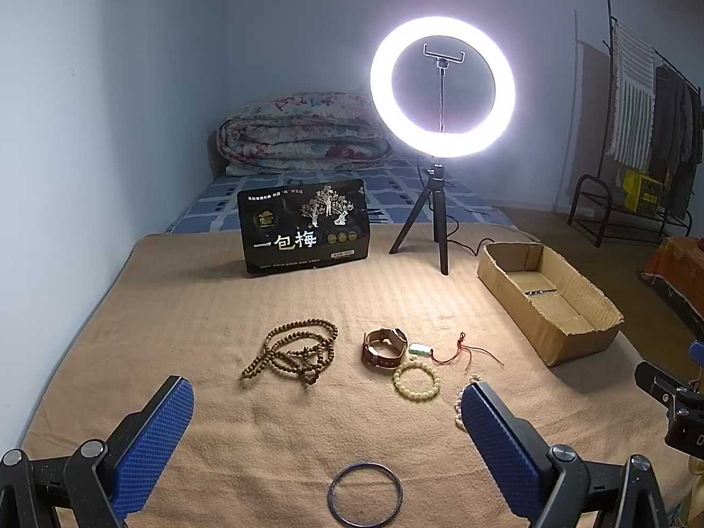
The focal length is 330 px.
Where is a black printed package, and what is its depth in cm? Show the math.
Location: (304, 228)
Endpoints: (241, 234), (369, 219)
Size in pixels = √((369 - 241)² + (234 - 219)²) = 129 px
Real size ≈ 23.7 cm
Distance from the camera = focal length · real size / size in pixels = 330 · 23.7 / 129 = 60.6 cm
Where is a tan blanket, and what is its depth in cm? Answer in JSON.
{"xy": [217, 315], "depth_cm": 48.8}
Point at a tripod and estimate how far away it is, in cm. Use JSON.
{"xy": [441, 210], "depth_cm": 57.5}
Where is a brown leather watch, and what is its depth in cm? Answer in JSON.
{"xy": [383, 347], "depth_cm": 43.2}
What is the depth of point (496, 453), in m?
0.077
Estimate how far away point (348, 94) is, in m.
1.143
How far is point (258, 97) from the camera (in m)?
1.457
